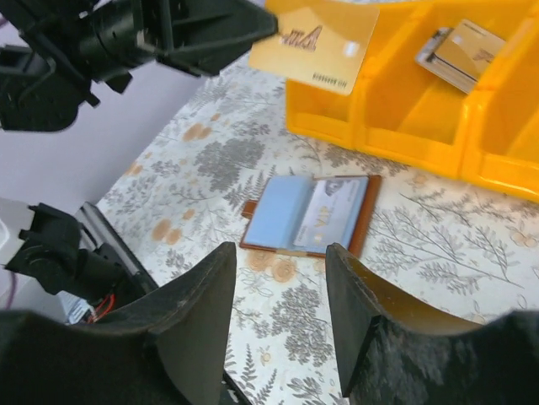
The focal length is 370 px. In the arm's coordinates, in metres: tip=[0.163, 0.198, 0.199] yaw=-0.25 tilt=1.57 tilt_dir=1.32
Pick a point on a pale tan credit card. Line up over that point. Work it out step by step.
Pale tan credit card: pixel (317, 46)
Going straight down, the gripper lands at: (413, 370)
Offset right in the picture ~ 0.025 m, after correcting for the viewing angle (in raw pixels, the point is left of the landing spot)
Offset up in the picture ~ 0.152 m
Picture right, in the arm's axes = (cos(yaw), sin(yaw)) = (cos(-0.25), sin(-0.25)) = (0.969, -0.247)
Picture up, in the arm's axes = (-sin(yaw), cos(yaw)) = (0.247, 0.969)
Move = offset right * picture right + offset up * picture up = 0.025 * (0.969, -0.247) + 0.152 * (0.247, 0.969) = (0.062, 0.141) m
Goal = tip + move = (0.163, 0.198) + (0.062, 0.141) = (0.225, 0.339) m
Distance to move = sqrt(0.062**2 + 0.141**2) = 0.154 m
Lined up to begin with (within 0.02 m)? 0.154 >= 0.02, so no
